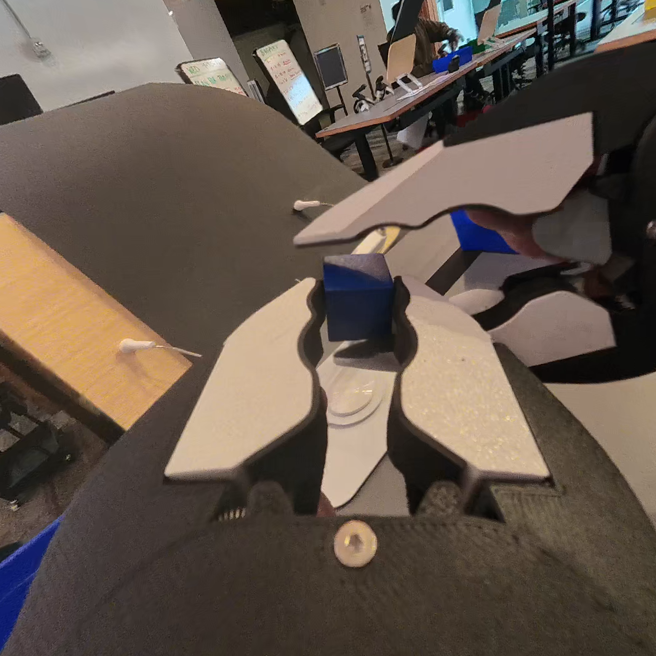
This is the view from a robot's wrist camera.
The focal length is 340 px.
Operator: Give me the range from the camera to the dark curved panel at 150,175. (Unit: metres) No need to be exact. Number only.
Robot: 0.33
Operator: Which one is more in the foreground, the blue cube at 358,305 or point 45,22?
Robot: blue cube at 358,305
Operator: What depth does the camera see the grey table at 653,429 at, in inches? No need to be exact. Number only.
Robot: 11
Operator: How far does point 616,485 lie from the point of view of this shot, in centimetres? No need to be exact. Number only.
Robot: 6
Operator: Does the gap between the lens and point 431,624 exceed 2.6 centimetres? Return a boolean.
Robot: true
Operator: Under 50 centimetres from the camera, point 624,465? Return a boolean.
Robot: true
